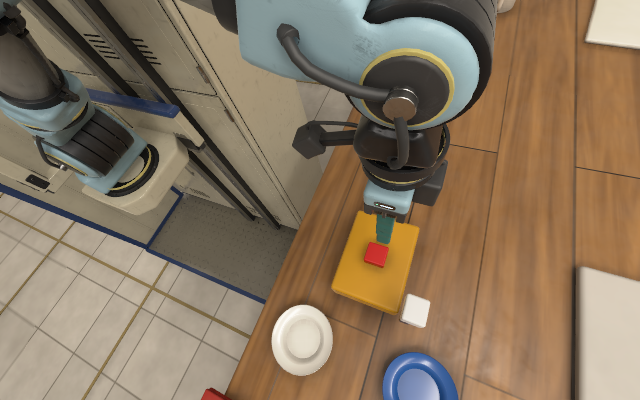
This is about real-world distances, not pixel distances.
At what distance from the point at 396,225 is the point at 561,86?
55.7 centimetres

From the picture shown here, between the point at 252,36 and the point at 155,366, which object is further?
the point at 155,366

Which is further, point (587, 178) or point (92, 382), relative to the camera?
point (92, 382)

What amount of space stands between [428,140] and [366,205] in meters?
0.092

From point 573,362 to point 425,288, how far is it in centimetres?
22.5

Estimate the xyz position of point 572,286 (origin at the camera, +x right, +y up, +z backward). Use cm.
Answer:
(42.5, -14.6, -44.7)

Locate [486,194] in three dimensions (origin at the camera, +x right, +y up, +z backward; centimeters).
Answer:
(34.2, 1.1, -54.5)

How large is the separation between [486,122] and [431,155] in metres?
0.576

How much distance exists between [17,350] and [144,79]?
1.780m

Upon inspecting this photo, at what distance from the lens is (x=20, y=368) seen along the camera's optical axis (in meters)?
1.308

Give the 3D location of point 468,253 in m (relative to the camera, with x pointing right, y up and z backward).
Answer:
(0.279, -0.101, -0.499)

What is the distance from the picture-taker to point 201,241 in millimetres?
1277

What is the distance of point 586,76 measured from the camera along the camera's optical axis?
0.636 m

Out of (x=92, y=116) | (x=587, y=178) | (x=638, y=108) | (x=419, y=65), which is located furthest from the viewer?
(x=638, y=108)

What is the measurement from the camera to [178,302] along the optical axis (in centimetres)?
131.8

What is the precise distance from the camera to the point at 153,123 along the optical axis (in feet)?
2.028

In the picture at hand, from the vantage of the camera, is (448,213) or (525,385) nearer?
(525,385)

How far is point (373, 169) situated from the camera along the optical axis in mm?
202

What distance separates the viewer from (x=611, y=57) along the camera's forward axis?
2.130 ft

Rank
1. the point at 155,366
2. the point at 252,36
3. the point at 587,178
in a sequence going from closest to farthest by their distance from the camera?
the point at 252,36, the point at 587,178, the point at 155,366

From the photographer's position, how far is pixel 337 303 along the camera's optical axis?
498 mm

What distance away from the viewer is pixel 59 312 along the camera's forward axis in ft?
4.631

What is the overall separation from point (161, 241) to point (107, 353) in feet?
1.894
